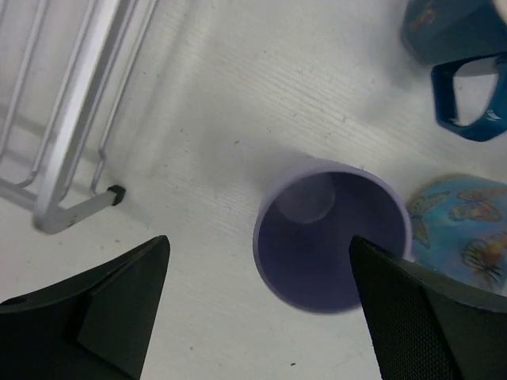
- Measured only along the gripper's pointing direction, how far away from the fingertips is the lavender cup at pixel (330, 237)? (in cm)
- 3.8 centimetres.
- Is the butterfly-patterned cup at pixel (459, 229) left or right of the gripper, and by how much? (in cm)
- Right by 12.3 centimetres.
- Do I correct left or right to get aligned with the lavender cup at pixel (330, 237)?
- Right.
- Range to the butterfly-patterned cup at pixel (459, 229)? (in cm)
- 18.7 centimetres.
